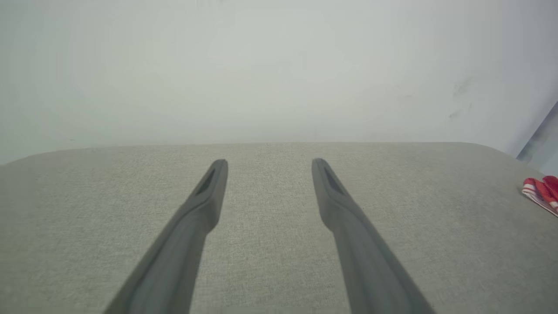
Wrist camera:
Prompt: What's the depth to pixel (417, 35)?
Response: About 55 cm

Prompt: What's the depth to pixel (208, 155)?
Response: About 38 cm

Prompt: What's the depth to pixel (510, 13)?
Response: About 56 cm

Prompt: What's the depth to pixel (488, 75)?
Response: About 65 cm

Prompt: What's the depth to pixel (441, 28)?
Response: About 55 cm

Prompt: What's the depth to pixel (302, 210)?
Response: About 27 cm

